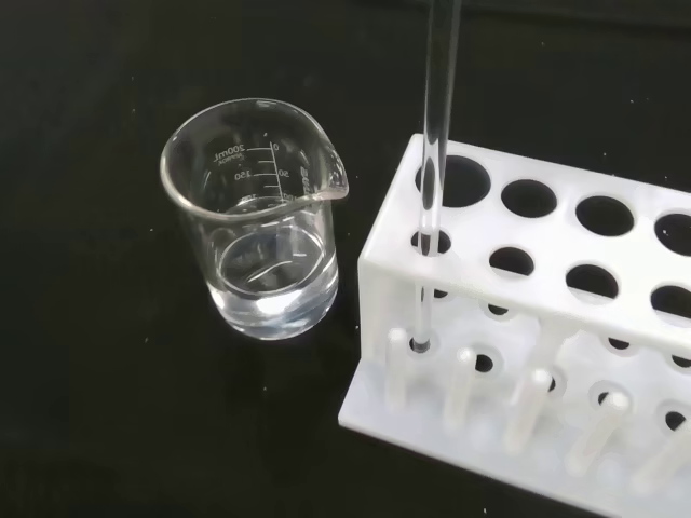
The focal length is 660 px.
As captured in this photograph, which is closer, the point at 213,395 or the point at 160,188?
the point at 213,395

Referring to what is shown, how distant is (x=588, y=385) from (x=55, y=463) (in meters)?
0.241

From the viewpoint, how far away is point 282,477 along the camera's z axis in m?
0.288

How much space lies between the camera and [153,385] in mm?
316

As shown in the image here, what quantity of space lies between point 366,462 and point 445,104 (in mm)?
164

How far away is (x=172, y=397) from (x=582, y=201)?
20.2cm

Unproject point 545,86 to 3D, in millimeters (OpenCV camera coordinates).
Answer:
(126, -111, 425)

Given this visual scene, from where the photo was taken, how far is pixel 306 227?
0.292 metres

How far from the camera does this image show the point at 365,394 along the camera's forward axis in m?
0.301

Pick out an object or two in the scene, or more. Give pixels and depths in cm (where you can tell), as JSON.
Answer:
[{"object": "shiny clear beaker", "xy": [259, 227]}, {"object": "matt white plastic rack", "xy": [561, 324], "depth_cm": 23.1}]

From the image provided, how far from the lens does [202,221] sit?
0.252 meters

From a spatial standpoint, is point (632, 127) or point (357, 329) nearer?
point (357, 329)

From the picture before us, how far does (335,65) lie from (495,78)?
106 millimetres

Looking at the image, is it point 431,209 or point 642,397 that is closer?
point 431,209

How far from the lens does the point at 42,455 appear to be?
11.73 inches

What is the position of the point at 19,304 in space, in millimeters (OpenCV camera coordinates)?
(-170, 23, 345)

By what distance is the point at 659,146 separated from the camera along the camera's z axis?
39.1 cm

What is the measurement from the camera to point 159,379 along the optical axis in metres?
0.317
